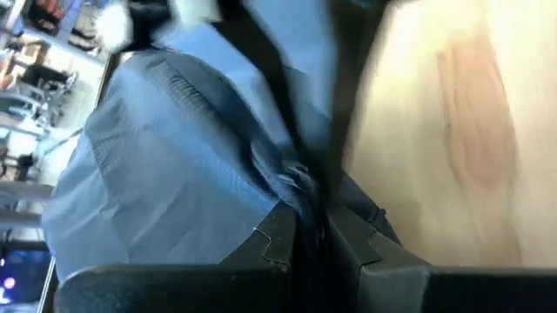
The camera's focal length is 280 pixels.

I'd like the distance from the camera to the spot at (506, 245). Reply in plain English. The camera is 5.3 inches from the spot at (506, 245).
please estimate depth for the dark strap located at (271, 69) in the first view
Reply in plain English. 4.0 inches.
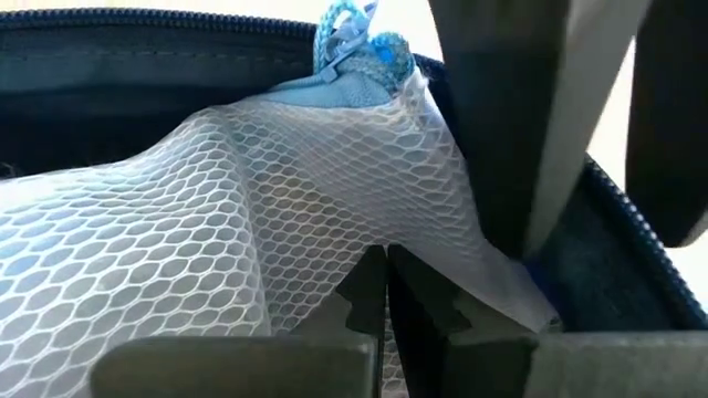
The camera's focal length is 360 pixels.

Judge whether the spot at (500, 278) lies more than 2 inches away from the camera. Yes.
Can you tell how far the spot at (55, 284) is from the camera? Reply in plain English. Roughly 2.8 inches.
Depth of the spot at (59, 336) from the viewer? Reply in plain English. About 2.6 inches.
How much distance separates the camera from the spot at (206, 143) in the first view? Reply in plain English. About 5.6 inches.
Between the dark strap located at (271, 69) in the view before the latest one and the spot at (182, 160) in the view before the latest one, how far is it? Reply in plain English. About 3.2 inches.
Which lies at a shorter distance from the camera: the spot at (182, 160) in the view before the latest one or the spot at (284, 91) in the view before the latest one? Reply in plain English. The spot at (284, 91) in the view before the latest one, by the look of it.
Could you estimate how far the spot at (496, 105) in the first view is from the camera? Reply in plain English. 6.0 inches or so.
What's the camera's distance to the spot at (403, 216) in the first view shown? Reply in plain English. It's 6.5 inches away.
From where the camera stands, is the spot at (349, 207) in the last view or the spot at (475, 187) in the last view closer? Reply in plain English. The spot at (475, 187) in the last view, it seems.
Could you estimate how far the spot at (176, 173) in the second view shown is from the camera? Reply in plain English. It's about 3.6 inches away.
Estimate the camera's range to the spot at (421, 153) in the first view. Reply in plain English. I'd estimate 6.7 inches.
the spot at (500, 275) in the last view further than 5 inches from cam No.
